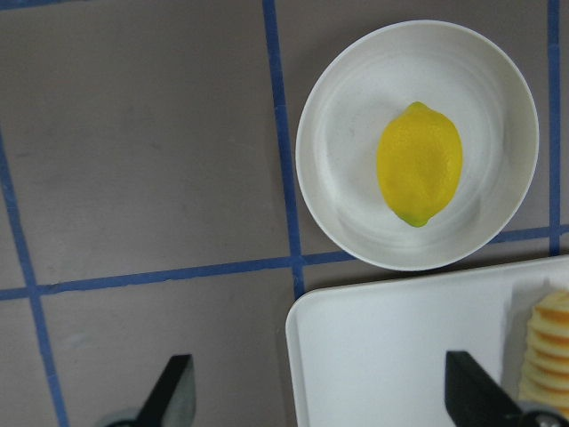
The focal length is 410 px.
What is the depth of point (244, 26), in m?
0.331
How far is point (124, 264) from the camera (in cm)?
36.8
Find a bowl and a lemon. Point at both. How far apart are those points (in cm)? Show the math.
Bowl: pixel (439, 64), depth ~ 33.7 cm
Lemon: pixel (420, 151), depth ~ 29.7 cm
Difference across the image ~ 8.2 cm
Depth difference = 33.7 - 29.7 = 4.0 cm
Distance = sqrt(difference across the image**2 + depth difference**2) = sqrt(8.2**2 + 4.0**2) = 9.1 cm
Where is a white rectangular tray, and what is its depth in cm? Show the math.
Position in the image: (368, 344)
Opposite edges: (291, 371), (524, 338)
Size in pixels = sqrt((524 - 291)**2 + (371 - 338)**2) = 235 px
Real size ~ 22.4 cm
Distance = focal length * real size / size in pixels = 410 * 22.4 / 235 = 39.1 cm
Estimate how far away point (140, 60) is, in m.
0.333
